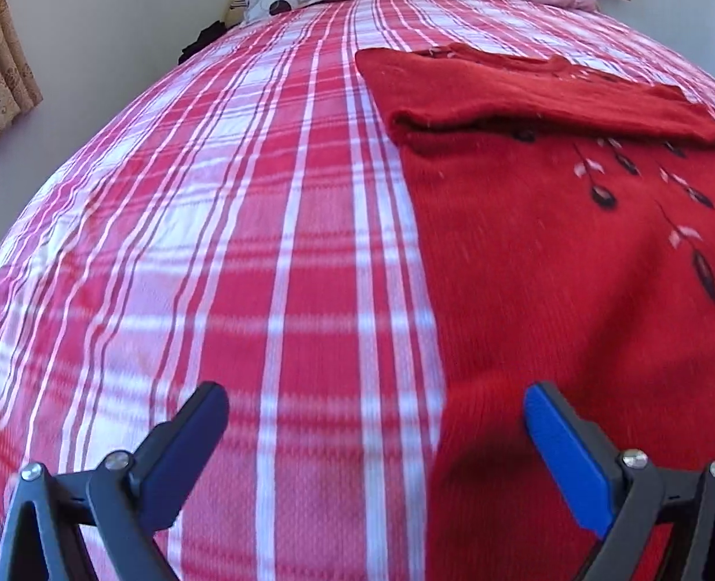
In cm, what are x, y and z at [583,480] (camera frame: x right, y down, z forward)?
(5.3, 4.6, 6.3)

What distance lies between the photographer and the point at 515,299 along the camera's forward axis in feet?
0.465

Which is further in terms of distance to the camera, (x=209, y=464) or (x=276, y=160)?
(x=276, y=160)

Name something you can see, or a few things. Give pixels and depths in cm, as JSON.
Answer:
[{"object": "red sweater", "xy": [586, 293], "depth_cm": 12.9}, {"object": "bed", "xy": [210, 235], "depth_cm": 21.0}]

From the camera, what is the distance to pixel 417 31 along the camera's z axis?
0.480 metres

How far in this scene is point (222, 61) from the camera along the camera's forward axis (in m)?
0.545

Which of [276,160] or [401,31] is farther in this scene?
[401,31]

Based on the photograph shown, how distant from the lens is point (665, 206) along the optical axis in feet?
0.538

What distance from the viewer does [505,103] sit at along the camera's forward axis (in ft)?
0.702

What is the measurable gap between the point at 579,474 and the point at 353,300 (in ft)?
0.389

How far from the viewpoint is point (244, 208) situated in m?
0.222

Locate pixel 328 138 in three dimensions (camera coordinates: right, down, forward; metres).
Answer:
(-0.024, -0.122, 0.267)

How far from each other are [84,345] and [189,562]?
14.1 centimetres

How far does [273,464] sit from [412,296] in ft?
0.305

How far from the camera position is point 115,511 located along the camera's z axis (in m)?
0.047

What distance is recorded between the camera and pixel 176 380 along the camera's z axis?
14.8cm

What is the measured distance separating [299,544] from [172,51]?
2.200m

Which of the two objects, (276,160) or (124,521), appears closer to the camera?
(124,521)
